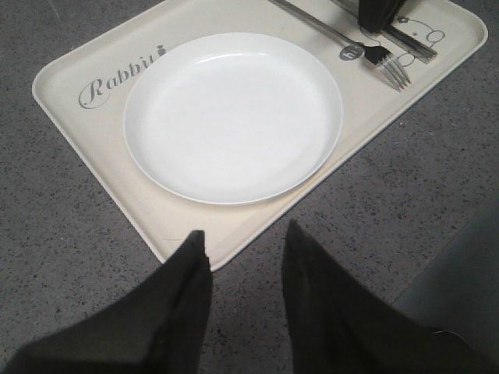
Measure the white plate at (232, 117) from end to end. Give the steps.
Physical size ~ 18.3 cm
Opposite edges: (123, 118), (341, 118)
Size in the image = 341 - 123 = 218 px
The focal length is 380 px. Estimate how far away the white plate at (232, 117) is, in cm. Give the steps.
Distance from the camera = focal length * physical size / size in the image = 380 * 18.3 / 218 = 31.9 cm
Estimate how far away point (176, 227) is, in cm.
29.1
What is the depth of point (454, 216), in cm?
28.6
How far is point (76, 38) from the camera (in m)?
0.41
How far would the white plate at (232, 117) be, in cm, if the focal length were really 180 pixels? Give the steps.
Distance from the camera = focal length * physical size / size in the image = 180 * 18.3 / 218 = 15.1 cm
